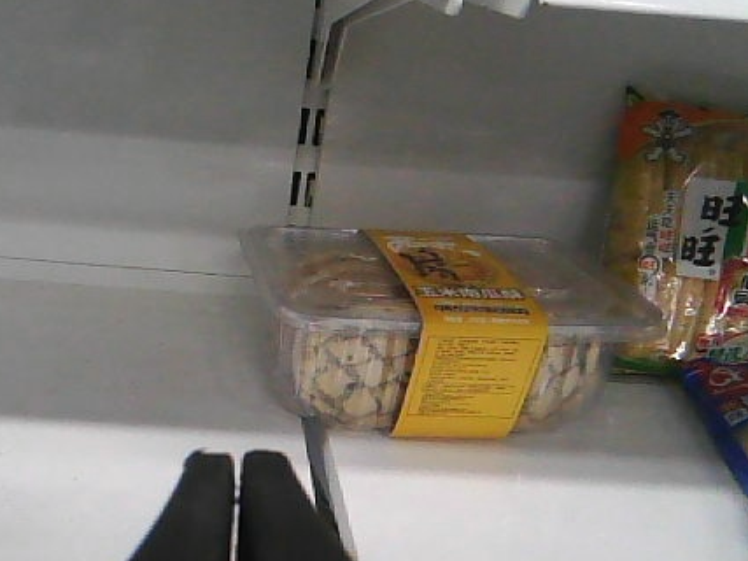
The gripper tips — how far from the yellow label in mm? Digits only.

374

